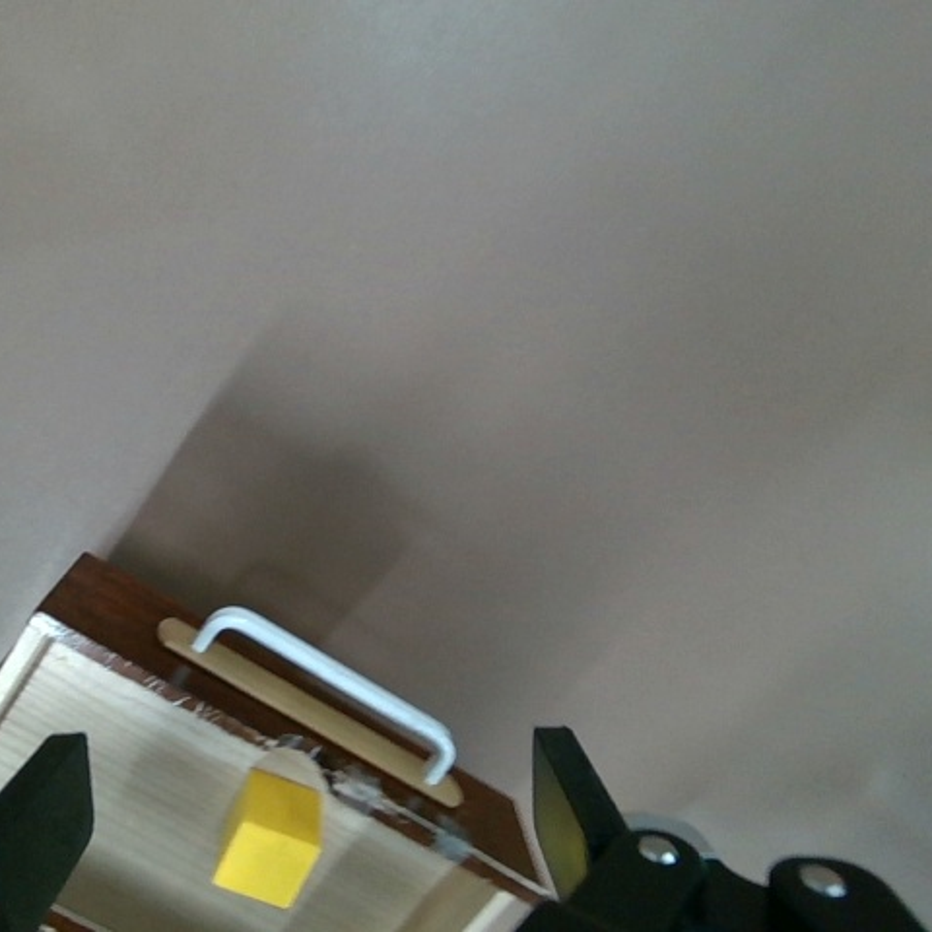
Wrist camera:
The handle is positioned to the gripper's left.
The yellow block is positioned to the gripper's left.
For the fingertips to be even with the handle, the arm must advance twenty-four centimetres.
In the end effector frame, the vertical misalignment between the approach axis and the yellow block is nineteen centimetres down.
